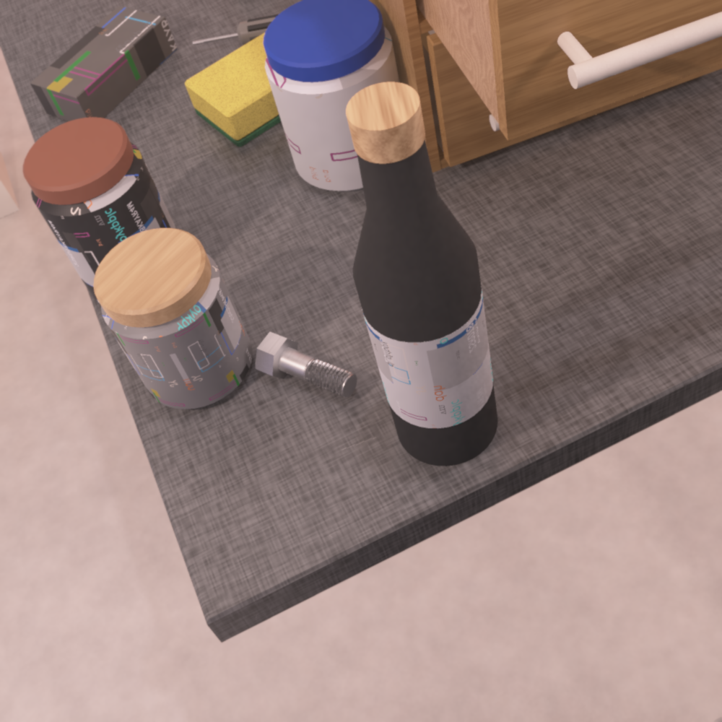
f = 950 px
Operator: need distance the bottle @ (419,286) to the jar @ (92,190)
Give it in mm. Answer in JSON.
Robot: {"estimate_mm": 252}
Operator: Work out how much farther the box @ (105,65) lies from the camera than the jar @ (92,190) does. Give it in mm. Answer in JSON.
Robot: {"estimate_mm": 218}
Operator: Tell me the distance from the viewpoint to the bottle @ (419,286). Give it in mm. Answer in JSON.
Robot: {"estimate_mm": 428}
